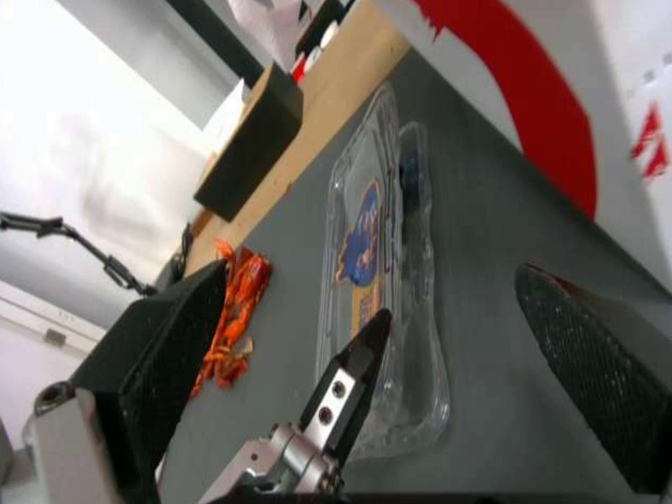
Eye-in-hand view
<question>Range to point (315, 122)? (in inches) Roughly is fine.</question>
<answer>22 in.</answer>
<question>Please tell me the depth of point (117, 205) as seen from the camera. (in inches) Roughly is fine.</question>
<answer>35 in.</answer>
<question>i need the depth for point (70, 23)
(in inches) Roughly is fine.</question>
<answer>25 in.</answer>
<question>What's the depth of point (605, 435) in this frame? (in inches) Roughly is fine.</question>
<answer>3 in.</answer>
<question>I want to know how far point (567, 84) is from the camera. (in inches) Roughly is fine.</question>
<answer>4 in.</answer>
